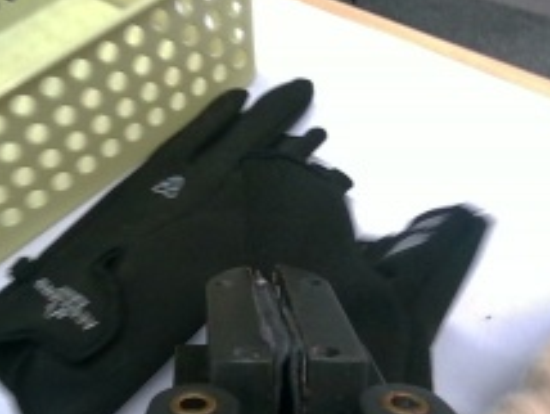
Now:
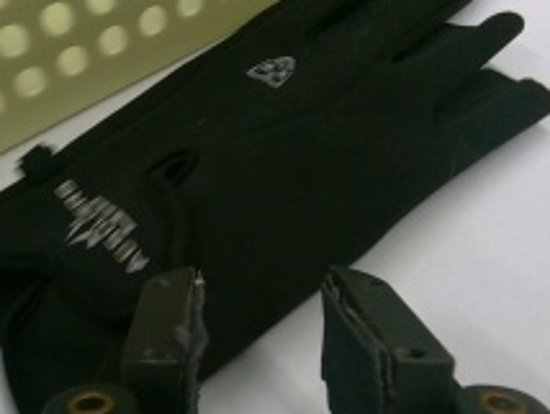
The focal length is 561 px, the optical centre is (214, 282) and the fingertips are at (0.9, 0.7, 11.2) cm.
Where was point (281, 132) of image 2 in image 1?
[175, 228]
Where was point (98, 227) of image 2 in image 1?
[65, 305]
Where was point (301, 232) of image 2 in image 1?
[192, 291]
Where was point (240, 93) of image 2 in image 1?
[149, 204]
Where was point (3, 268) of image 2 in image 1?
[8, 340]
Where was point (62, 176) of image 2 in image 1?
[39, 275]
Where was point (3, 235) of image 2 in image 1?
[4, 320]
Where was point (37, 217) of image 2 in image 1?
[25, 303]
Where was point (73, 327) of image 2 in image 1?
[55, 371]
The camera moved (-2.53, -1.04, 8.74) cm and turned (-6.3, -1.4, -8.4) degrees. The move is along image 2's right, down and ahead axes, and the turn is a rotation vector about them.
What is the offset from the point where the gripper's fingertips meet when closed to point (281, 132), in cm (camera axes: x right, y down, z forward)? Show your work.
Match in image 1: (175, 228)
Lens distortion: small
With the camera's turn undone = (175, 228) rotated by (6.3, 1.4, 8.4) degrees = (201, 161)
Parallax in x = 201 - 281 = -80 px
Pixels from centre = 201 - 214 = -13 px
Depth = (focal length · move right - pixels from centre · move ahead) / parallax = (561 · (-2.53) - (-13) · 8.74) / (-80) = (-1419.33 - (-113.62)) / (-80) = -1305.71 / (-80) = 16.3 cm
Right of the camera = (x - centre x) · depth / focal length = (281 - 214) · 16.3 / 561 = 1.9 cm
Down from the camera = (y - centre y) · depth / focal length = (132 - 282) · 16.3 / 561 = -4.4 cm
From the fingertips = (right, down, depth) - fingertips = (1.9, -4.4, 16.3) - (0.9, 0.7, 11.2) = (1.0, -5.1, 5.1) cm
Between the fingers? no
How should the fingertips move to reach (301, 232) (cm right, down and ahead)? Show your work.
Match in image 1: (192, 291)
Lens distortion: small
With the camera's turn undone = (192, 291) rotated by (6.3, 1.4, 8.4) degrees = (209, 227)
Parallax in x = 209 - 301 = -92 px
Pixels from centre = 209 - 214 = -5 px
Depth = (focal length · move right - pixels from centre · move ahead) / parallax = (561 · (-2.53) - (-5) · 8.74) / (-92) = (-1419.33 - (-43.7)) / (-92) = -1375.63 / (-92) = 15.0 cm
Right of the camera = (x - centre x) · depth / focal length = (301 - 214) · 15.0 / 561 = 2.3 cm
Down from the camera = (y - centre y) · depth / focal length = (232 - 282) · 15.0 / 561 = -1.3 cm
From the fingertips = (right, down, depth) - fingertips = (2.3, -1.3, 15.0) - (0.9, 0.7, 11.2) = (1.4, -2.0, 3.8) cm
Between the fingers? no
